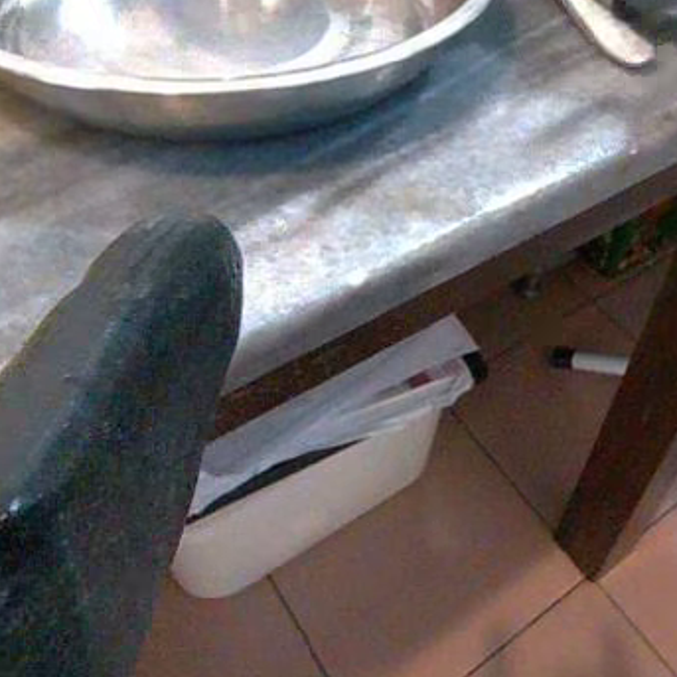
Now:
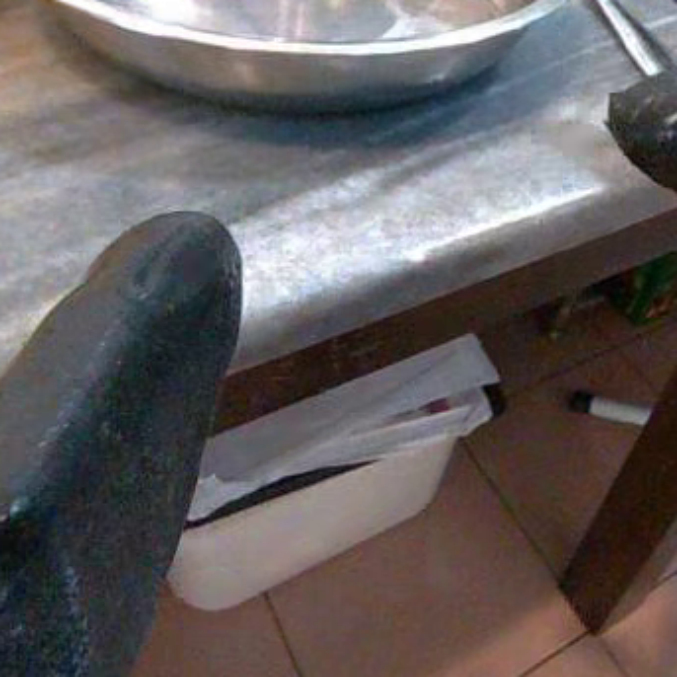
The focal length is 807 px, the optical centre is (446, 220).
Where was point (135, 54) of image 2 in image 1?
[63, 101]
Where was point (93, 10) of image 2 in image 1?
[18, 68]
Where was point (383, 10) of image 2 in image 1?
[316, 15]
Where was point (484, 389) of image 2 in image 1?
[464, 359]
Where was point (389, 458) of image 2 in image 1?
[377, 435]
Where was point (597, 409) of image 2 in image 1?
[577, 363]
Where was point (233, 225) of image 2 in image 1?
hidden
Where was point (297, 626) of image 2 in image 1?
[303, 603]
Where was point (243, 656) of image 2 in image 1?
[253, 637]
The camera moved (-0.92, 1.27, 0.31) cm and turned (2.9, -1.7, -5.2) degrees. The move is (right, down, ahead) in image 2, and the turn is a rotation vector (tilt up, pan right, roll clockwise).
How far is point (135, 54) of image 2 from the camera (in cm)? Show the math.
In image 1: (63, 101)
Lens distortion: small
With the camera's turn undone = (63, 101) rotated by (-2.9, 1.7, 5.2) degrees = (105, 111)
Parallax in y = 111 - 54 = 57 px
Pixels from centre = 111 - 220 = -109 px
Depth = (focal length * move down - pixels from centre * move ahead) / parallax = (807 * 1.27 - (-109) * 0.31) / 57 = (1024.89 - (-33.79)) / 57 = 1058.68 / 57 = 18.6 cm
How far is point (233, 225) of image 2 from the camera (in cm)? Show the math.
In image 1: hidden, so can't triangulate
Estimated depth ≈ 17.1 cm
